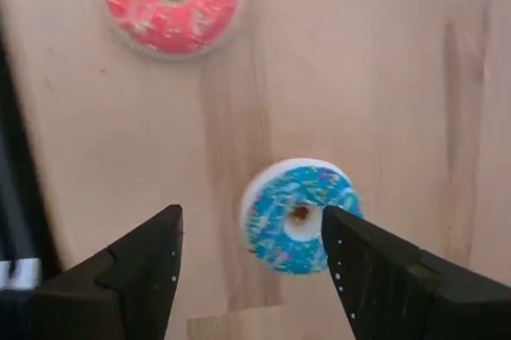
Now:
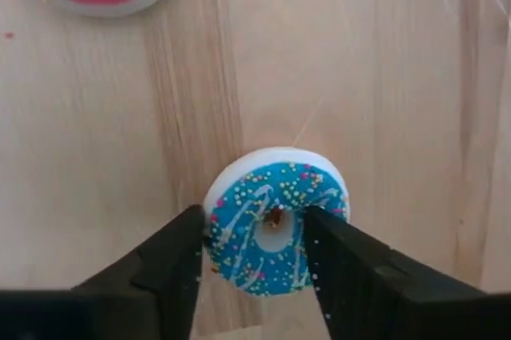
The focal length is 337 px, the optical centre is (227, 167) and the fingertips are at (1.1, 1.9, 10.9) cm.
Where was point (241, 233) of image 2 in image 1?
[274, 221]
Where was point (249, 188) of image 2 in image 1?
[281, 185]
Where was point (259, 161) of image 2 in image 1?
[286, 166]
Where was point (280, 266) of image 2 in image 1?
[304, 253]
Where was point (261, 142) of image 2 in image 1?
[286, 154]
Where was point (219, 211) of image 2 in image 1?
[257, 203]
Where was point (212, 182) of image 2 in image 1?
[246, 183]
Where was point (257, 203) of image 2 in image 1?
[288, 197]
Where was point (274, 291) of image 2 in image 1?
[295, 271]
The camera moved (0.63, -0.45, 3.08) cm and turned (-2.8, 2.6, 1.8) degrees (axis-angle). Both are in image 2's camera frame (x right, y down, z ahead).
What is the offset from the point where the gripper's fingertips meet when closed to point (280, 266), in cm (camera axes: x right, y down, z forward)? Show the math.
In image 1: (304, 253)
Lens distortion: small
Without the rotation = (304, 253) rotated by (2.8, -2.6, -1.8) degrees = (290, 233)
Parallax in y = 233 - 266 = -33 px
Pixels from centre = 233 - 167 = 66 px
Depth = (focal length * move down - pixels from centre * move ahead) / parallax = (337 * (-0.45) - 66 * 3.08) / (-33) = (-151.65 - 203.28) / (-33) = -354.93 / (-33) = 10.8 cm
Right of the camera = (x - centre x) * depth / focal length = (280 - 227) * 10.8 / 337 = 1.7 cm
Down from the camera = (y - centre y) * depth / focal length = (266 - 167) * 10.8 / 337 = 3.2 cm
Offset = (right, down, depth) - fingertips = (1.7, 3.2, 10.8) - (1.1, 1.9, 10.9) = (0.6, 1.3, -0.1) cm
Would closing now pinch that exact spot? maybe
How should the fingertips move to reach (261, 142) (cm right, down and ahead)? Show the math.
In image 1: (286, 154)
Lens distortion: small
Without the rotation = (286, 154) rotated by (2.8, -2.6, -1.8) degrees = (270, 136)
Parallax in x = 270 - 261 = 9 px, too small to triangulate
Estimated depth ≈ 10.8 cm
Right of the camera = (x - centre x) * depth / focal length = (261 - 227) * 10.8 / 337 = 1.1 cm
Down from the camera = (y - centre y) * depth / focal length = (142 - 167) * 10.8 / 337 = -0.8 cm
Offset = (right, down, depth) - fingertips = (1.1, -0.8, 10.8) - (1.1, 1.9, 10.9) = (0.0, -2.7, -0.1) cm
Would closing now pinch that exact spot? no
